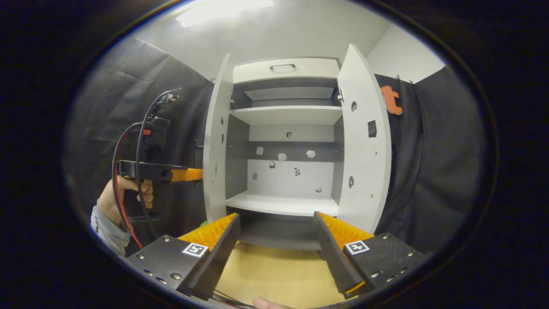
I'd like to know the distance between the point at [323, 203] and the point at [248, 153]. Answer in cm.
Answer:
46.4 centimetres.
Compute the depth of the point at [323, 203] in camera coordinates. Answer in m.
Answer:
0.559 metres.
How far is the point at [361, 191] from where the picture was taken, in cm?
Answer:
26.7 centimetres.
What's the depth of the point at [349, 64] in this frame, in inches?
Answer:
10.5 inches.
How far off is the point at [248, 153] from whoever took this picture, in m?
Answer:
0.708 metres.
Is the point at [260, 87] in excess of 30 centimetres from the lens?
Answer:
Yes.
